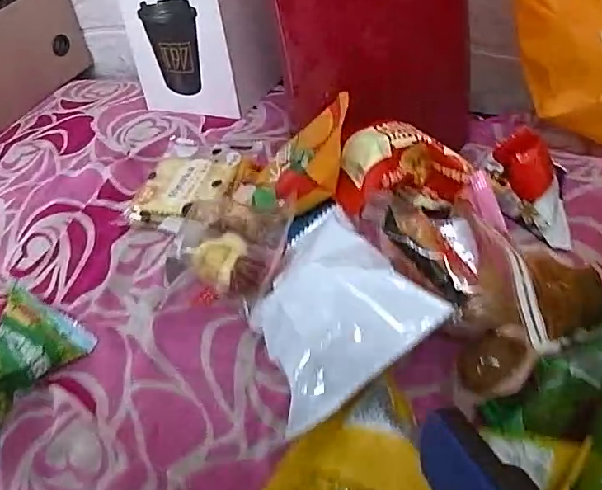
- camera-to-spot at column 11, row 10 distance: 41.8 centimetres
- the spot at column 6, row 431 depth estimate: 21.3 centimetres
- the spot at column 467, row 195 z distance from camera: 23.1 centimetres
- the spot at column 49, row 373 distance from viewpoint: 23.5 centimetres
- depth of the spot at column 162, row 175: 31.9 centimetres
